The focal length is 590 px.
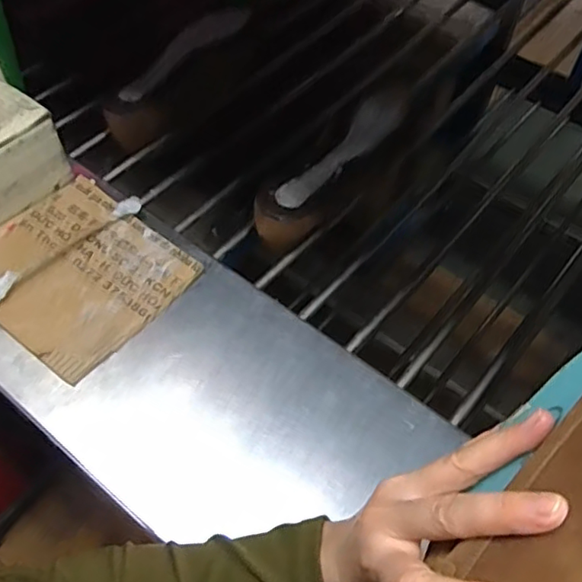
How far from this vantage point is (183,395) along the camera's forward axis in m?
0.537

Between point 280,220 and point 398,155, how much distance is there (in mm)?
571

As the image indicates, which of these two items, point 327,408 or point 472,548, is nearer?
point 472,548

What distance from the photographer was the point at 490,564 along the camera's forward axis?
0.226 metres

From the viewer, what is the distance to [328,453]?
1.656ft

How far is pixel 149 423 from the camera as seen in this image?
1.707ft

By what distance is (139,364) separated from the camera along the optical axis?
1.826 feet

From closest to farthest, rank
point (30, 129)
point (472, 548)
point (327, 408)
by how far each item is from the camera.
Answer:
1. point (472, 548)
2. point (327, 408)
3. point (30, 129)

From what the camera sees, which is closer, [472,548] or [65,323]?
[472,548]

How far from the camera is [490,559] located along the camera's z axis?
0.748 ft

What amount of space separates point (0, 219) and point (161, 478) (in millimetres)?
346

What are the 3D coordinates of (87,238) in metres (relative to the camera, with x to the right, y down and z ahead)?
(-0.217, -0.053, 0.638)

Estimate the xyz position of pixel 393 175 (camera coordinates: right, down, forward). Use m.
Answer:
(0.210, -0.231, 1.224)

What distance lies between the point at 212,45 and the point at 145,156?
0.631 ft

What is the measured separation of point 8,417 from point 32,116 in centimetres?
61.9

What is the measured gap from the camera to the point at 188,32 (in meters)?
0.847

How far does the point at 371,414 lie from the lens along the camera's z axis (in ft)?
1.734

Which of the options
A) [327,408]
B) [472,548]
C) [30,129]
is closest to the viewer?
[472,548]

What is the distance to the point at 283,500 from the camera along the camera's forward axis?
18.94 inches

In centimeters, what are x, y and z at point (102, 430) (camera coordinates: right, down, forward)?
(-16.6, 12.4, 51.6)

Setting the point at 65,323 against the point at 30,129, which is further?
the point at 30,129

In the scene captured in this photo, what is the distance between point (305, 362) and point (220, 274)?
5.38 inches

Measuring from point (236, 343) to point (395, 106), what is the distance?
0.394 m
